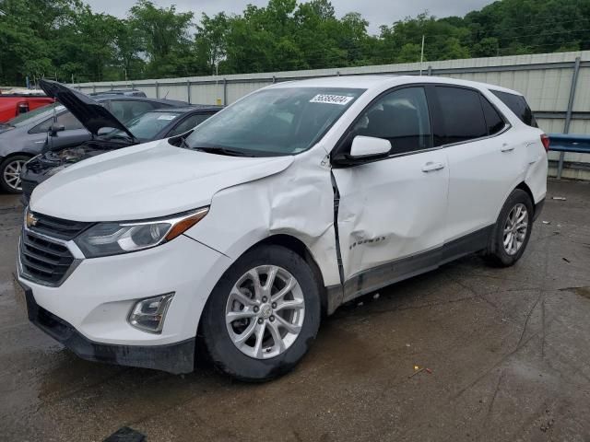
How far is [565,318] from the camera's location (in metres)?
4.02

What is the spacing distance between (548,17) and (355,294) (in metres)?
40.6

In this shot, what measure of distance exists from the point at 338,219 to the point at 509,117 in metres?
2.69

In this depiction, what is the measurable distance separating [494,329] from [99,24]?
5988 cm

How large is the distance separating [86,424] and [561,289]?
408 cm

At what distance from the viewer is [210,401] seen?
2.83m

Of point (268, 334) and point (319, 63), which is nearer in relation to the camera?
point (268, 334)

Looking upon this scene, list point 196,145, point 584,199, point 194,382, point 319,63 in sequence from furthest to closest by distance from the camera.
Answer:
point 319,63 → point 584,199 → point 196,145 → point 194,382

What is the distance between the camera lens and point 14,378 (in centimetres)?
304

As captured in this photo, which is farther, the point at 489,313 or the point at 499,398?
the point at 489,313

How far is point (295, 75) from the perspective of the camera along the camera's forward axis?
607 inches

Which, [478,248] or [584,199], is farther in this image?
[584,199]

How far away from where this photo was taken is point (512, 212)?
4973 millimetres

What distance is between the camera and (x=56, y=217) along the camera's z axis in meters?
2.69

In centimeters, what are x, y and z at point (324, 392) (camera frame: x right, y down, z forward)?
(17, 100, 293)

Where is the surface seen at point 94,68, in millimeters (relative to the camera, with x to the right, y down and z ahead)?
(-20845, -15862, 52531)

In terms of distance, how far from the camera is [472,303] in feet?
14.1

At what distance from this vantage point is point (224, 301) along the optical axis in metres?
2.69

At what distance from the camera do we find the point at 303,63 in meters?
50.7

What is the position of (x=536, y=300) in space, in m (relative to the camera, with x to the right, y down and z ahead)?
(2.08, 0.69, 4.36)

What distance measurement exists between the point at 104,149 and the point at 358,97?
4.26m

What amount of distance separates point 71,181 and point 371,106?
2.05m

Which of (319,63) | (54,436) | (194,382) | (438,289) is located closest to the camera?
(54,436)
